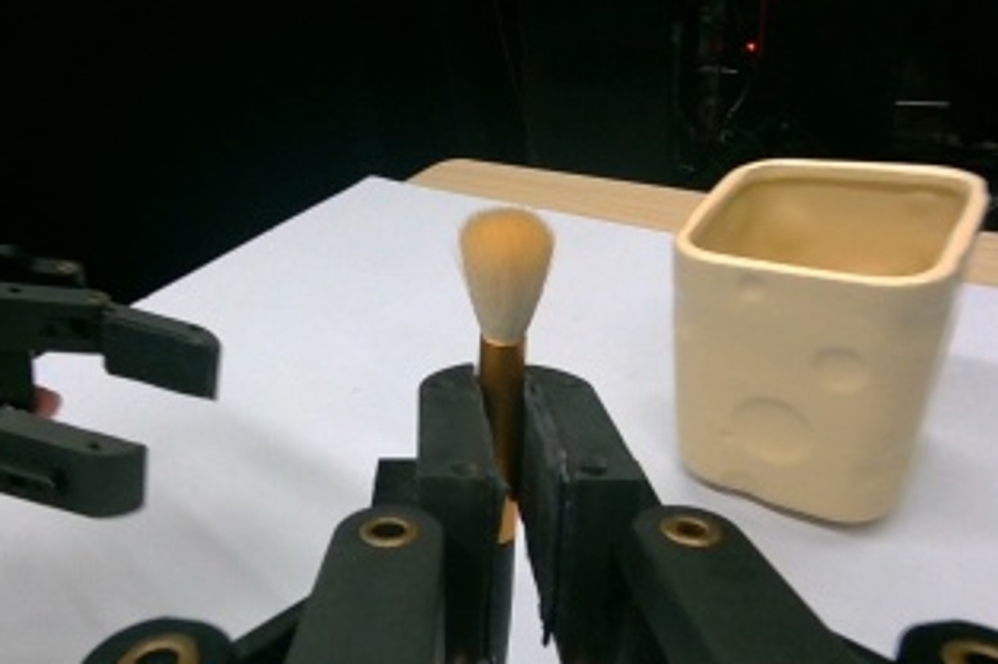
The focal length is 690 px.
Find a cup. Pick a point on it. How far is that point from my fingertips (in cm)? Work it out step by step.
Where the fingertips would meet: at (495, 420), depth ≈ 11.2 cm
Cup: at (821, 246), depth ≈ 27.1 cm
Forward = object depth - fingertip depth = 27.1 - 11.2 = 15.9 cm
Right of the fingertips ≈ 14.2 cm
Down from the fingertips ≈ -5.9 cm
Distance = √(forward² + right² + down²) = √(15.9² + 14.2² + (-5.9)²) = 22.1 cm
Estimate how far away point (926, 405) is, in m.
0.222
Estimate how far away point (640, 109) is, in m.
1.579
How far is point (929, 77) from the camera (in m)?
1.706
